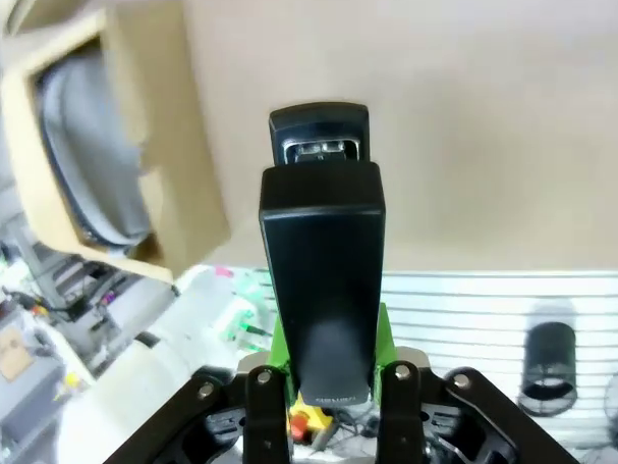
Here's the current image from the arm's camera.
What's the camera's distance to the black stapler at x=322, y=230?
A. 0.09 m
B. 0.17 m
Answer:
A
what depth is the spot at x=322, y=437 at
A. 0.46 m
B. 0.71 m
C. 0.29 m
Answer:
B
So how far away from us is the spot at x=124, y=213 in this picture?
A. 0.34 m
B. 0.52 m
Answer:
A
How far is the spot at x=400, y=46 from me, looking through this camera?
A. 0.12 m
B. 0.21 m
Answer:
B
Tell me the distance between the camera and the spot at x=569, y=96.
A. 0.08 m
B. 0.12 m
C. 0.18 m
Answer:
C
Depth of the spot at x=563, y=245 from the viewer?
A. 0.13 m
B. 0.22 m
C. 0.08 m
Answer:
B
0.4 m: is the spot at x=581, y=56 farther than that from the camera?
A. Yes
B. No
Answer:
B
what is distance between the black stapler at x=322, y=230 and the spot at x=543, y=318
A. 0.45 m
B. 0.85 m
Answer:
A
